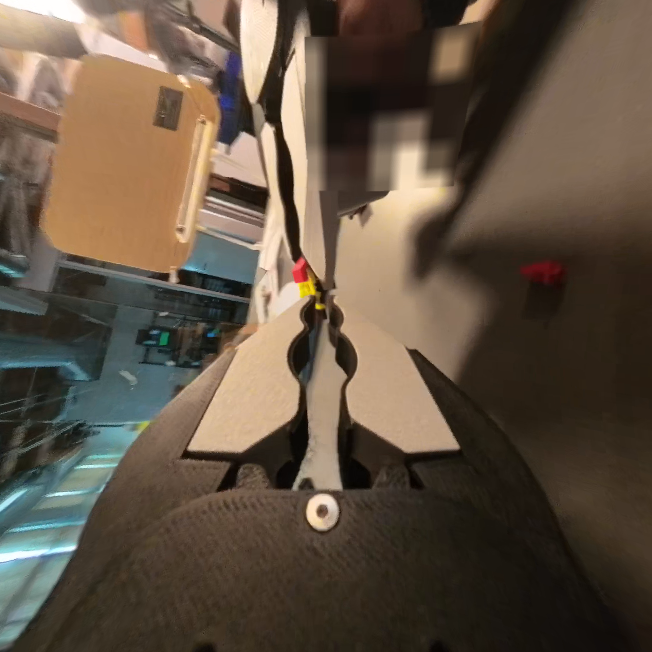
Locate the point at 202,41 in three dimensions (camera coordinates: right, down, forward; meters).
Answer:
(-1.075, -2.479, 2.382)

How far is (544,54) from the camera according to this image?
0.120 m

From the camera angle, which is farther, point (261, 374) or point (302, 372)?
point (302, 372)

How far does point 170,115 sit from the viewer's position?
48.1 cm

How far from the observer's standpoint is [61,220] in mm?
463

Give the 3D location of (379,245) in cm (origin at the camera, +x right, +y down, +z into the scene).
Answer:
(4.1, -6.2, 21.1)

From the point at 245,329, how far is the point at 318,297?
401 mm

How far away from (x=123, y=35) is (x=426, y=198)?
503.5 centimetres

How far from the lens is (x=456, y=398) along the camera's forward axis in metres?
0.078

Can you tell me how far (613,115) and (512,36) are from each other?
8.5cm

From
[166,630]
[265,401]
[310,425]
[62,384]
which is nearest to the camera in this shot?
[166,630]

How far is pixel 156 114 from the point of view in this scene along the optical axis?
477 mm

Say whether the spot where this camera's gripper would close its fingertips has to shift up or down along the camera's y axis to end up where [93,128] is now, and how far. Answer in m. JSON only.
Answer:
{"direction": "up", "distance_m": 0.320}

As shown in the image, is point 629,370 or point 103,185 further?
point 103,185

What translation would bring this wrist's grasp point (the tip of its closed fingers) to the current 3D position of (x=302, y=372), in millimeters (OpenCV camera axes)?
(-25, 64, 136)

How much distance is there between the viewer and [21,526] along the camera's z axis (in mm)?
4164

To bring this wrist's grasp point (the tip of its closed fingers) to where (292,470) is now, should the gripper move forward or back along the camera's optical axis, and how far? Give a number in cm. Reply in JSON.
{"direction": "forward", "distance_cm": 11.5}

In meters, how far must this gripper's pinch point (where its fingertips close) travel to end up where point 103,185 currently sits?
0.546

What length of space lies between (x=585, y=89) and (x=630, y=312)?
0.089 meters

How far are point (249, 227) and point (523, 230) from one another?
15.345 feet

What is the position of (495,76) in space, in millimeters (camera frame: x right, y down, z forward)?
(88, -129, 142)

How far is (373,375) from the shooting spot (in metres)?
0.086

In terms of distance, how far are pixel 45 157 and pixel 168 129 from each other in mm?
4279

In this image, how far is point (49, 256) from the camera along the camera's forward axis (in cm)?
313.9

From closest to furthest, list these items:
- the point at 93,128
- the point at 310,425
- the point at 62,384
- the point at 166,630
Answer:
1. the point at 166,630
2. the point at 310,425
3. the point at 93,128
4. the point at 62,384

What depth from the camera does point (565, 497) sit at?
3.47 inches
